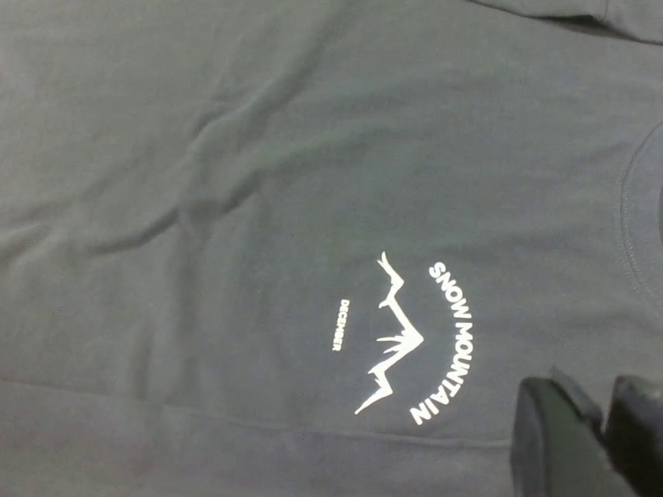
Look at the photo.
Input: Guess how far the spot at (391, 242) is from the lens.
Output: 35.9 centimetres from the camera.
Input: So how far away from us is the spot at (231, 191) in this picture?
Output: The camera is 37.2 centimetres from the spot at (231, 191).
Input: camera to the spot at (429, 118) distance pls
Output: Estimated at 38.7 centimetres.
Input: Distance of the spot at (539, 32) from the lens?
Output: Somewhere near 40.9 centimetres.
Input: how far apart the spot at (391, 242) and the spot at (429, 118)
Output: Somewhere around 8.6 centimetres.
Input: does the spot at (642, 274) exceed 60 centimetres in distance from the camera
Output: No
